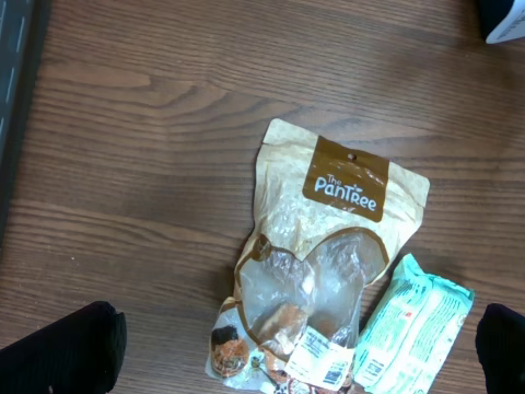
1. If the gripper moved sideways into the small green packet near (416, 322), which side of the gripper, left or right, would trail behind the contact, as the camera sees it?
left
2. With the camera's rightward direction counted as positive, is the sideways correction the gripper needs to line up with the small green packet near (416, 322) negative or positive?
positive
